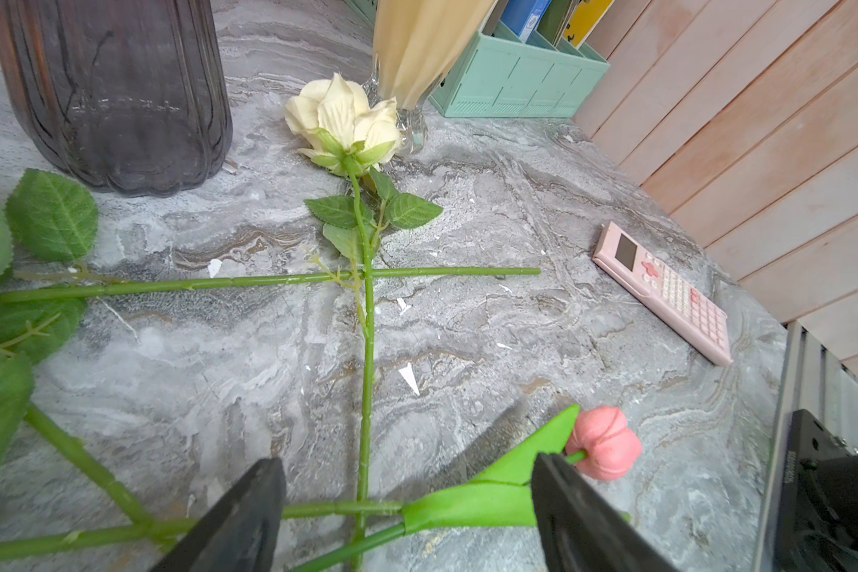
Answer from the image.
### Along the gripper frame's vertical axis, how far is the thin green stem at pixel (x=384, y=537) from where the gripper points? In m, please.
In the tool frame, the vertical correction needed to align with the thin green stem at pixel (x=384, y=537) is 0.074 m down.

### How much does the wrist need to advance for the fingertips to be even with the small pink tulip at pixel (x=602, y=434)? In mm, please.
78 mm along the approach axis.

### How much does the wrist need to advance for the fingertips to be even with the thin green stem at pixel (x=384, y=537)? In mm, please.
21 mm along the approach axis.

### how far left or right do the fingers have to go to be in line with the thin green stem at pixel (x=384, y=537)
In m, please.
For the thin green stem at pixel (x=384, y=537): 0.010 m to the left.

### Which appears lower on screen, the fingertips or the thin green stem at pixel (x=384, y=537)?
In the camera image, the thin green stem at pixel (x=384, y=537) appears lower than the fingertips.

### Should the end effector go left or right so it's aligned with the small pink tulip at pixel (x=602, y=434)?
Right.

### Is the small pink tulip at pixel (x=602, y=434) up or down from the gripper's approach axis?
To aim directly at the small pink tulip at pixel (x=602, y=434), the end effector must shift, in its own frame, down.

